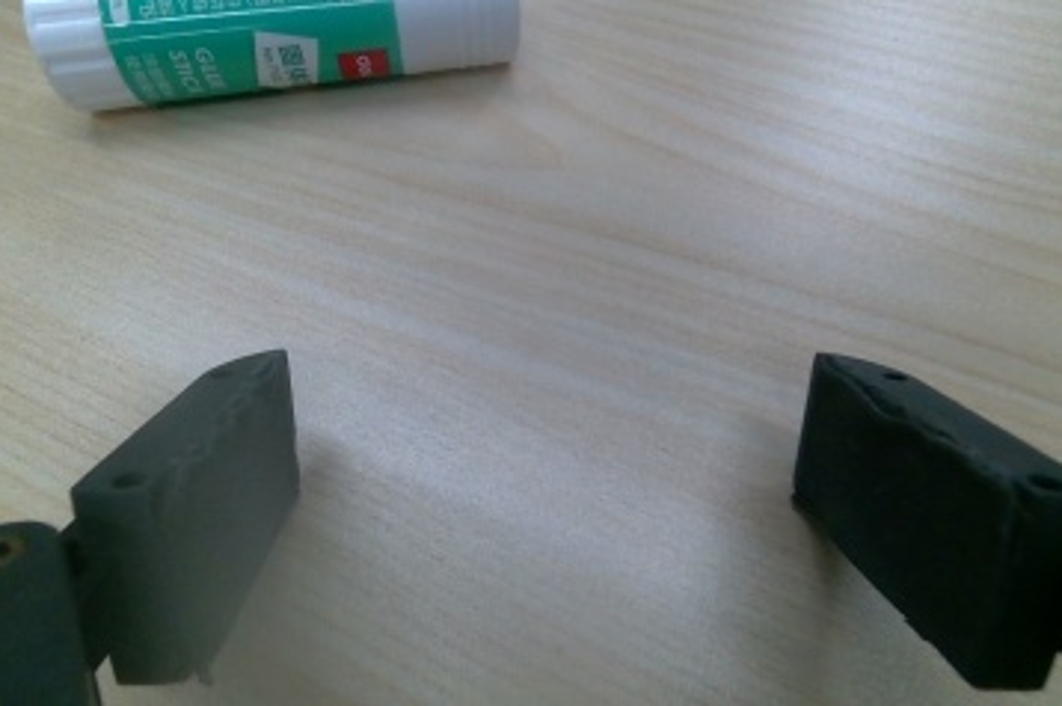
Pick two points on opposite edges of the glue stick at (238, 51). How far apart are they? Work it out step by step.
True size ≈ 9.5 cm
Opposite edges: (37, 51), (511, 51)
Apparent size = 511 - 37 = 474 px
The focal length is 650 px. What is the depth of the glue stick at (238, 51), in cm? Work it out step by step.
Depth = focal length × true size / apparent size = 650 × 9.5 / 474 = 13.0 cm
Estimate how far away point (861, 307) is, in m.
0.12
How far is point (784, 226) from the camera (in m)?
0.13
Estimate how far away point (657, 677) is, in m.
0.09
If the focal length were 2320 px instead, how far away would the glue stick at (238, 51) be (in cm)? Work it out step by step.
Depth = focal length × true size / apparent size = 2320 × 9.5 / 474 = 46.5 cm
